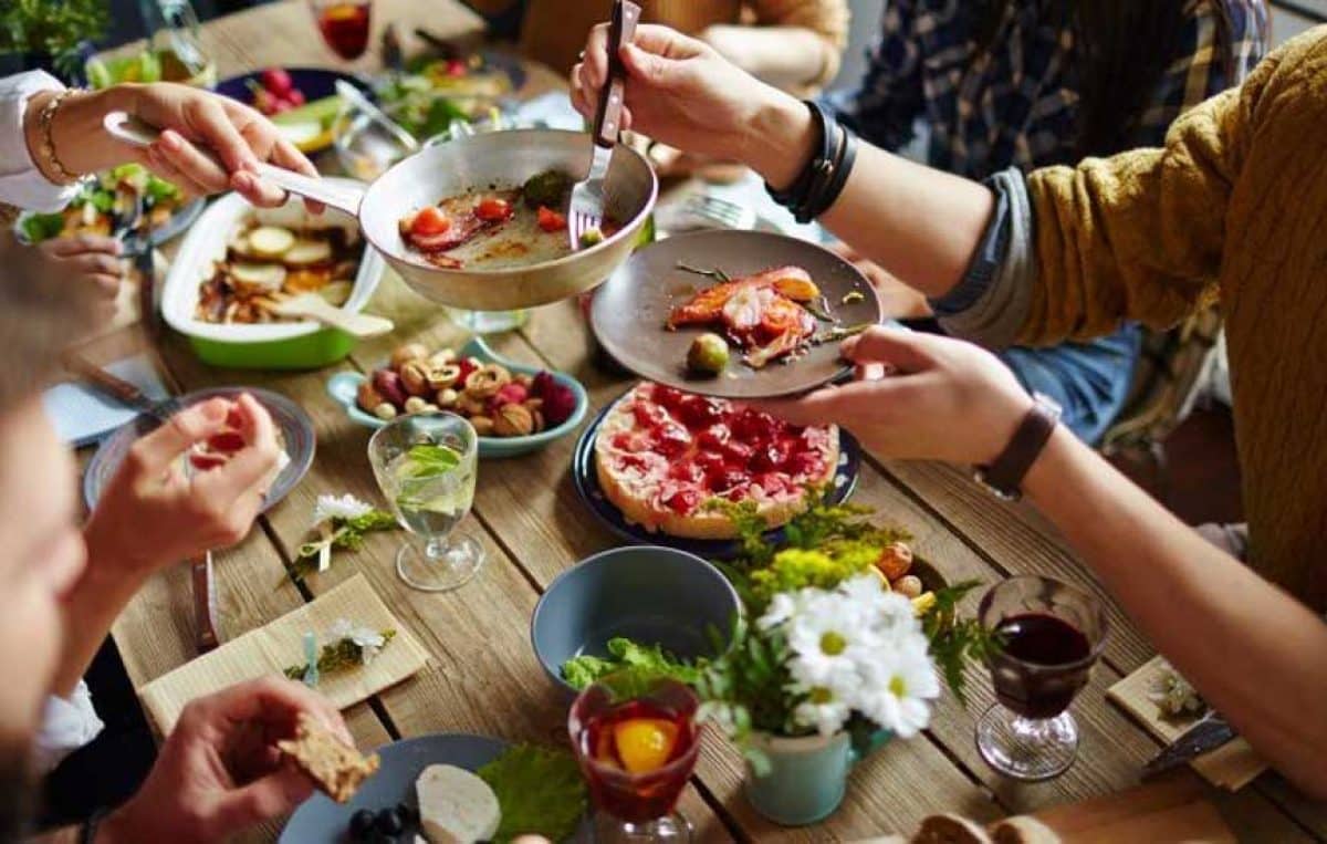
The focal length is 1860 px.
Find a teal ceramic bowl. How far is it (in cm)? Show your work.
Position in the image: (487, 444)
Opposite edges: (327, 391), (583, 414)
Apparent size = sqrt((583 - 327)**2 + (414 - 391)**2) = 257 px
Real size ~ 24.4 cm
Depth = focal length * real size / apparent size = 1860 * 24.4 / 257 = 176.6 cm
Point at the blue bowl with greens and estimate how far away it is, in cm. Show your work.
Position in the image: (633, 615)
Opposite edges: (530, 633), (737, 596)
Apparent size = sqrt((737 - 530)**2 + (633 - 596)**2) = 210 px
Real size ~ 17.4 cm
Depth = focal length * real size / apparent size = 1860 * 17.4 / 210 = 154.1 cm
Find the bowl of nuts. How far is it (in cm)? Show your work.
Position in the image: (466, 393)
Opposite edges: (327, 379), (585, 409)
Apparent size = sqrt((585 - 327)**2 + (409 - 379)**2) = 260 px
Real size ~ 24.7 cm
Depth = focal length * real size / apparent size = 1860 * 24.7 / 260 = 176.7 cm
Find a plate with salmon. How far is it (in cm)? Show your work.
Position in the image: (734, 313)
Opposite edges: (591, 313), (880, 313)
Apparent size = 880 - 591 = 289 px
Real size ~ 26.3 cm
Depth = focal length * real size / apparent size = 1860 * 26.3 / 289 = 169.3 cm
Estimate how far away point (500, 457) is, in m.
1.750
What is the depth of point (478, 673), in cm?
154.3
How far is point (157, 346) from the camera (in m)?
1.931
